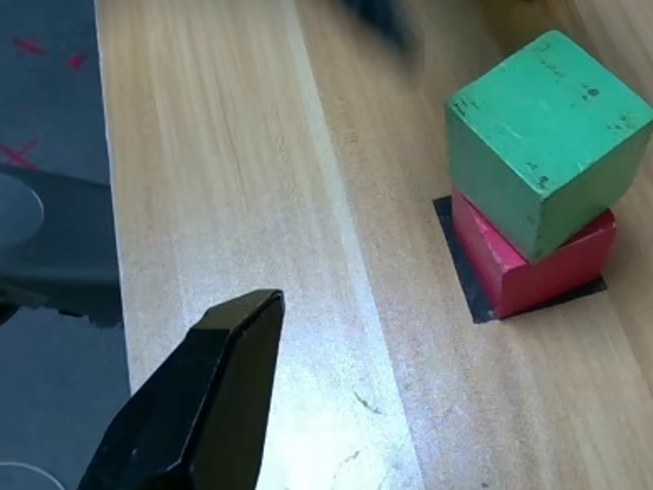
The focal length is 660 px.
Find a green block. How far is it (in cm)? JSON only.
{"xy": [549, 133], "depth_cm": 17.2}
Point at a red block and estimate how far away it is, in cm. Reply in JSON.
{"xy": [516, 284], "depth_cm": 21.2}
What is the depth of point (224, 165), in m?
0.271
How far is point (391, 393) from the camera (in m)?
0.225
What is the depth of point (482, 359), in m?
0.228
